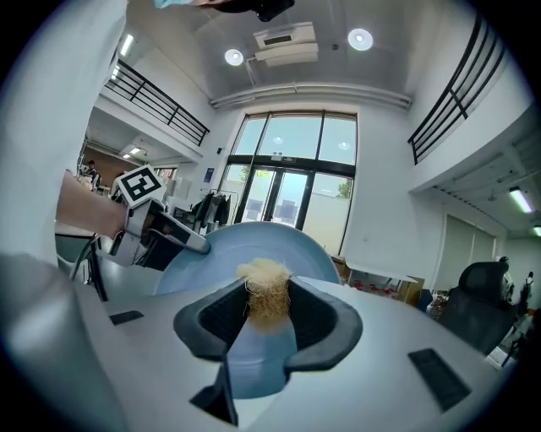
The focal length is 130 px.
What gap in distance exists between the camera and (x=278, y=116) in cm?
338.8

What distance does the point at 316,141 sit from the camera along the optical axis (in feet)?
9.417

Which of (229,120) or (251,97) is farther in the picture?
(229,120)

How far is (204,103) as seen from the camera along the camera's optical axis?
3.429 metres

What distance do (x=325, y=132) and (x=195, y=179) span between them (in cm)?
403.2

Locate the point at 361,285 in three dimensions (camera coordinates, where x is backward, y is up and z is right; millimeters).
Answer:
(-1510, -1082, 1394)

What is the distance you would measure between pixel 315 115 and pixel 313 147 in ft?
3.815

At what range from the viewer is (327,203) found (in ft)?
8.625

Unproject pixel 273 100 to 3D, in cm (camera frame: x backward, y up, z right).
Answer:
(-317.2, 348.0, 16.2)

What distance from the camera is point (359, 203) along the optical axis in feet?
7.032

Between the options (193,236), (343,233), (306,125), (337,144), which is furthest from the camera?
(306,125)

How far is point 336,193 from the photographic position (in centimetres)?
259.5

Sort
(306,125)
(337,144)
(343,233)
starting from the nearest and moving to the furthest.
(343,233)
(337,144)
(306,125)

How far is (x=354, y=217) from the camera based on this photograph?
2147mm

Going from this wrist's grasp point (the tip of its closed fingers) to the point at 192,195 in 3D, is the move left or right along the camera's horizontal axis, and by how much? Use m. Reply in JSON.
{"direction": "left", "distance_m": 2.367}

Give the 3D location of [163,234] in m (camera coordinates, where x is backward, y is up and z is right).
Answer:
(-0.167, -0.033, -0.165)

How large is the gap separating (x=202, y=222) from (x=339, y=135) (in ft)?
13.775

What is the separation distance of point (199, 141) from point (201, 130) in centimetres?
41.2

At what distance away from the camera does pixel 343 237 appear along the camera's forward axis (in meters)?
2.368

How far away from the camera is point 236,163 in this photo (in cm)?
353.2

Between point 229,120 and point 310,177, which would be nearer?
point 310,177

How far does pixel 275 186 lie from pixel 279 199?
0.341 meters

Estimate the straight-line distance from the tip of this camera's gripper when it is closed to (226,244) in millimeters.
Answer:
138

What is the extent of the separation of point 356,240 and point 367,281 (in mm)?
750

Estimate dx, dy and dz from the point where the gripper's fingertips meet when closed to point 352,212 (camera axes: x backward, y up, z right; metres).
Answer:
(-2.106, 0.079, 1.630)

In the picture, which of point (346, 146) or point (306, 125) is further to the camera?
point (306, 125)

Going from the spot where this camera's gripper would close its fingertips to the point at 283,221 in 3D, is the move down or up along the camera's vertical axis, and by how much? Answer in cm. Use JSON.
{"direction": "down", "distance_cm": 12.8}
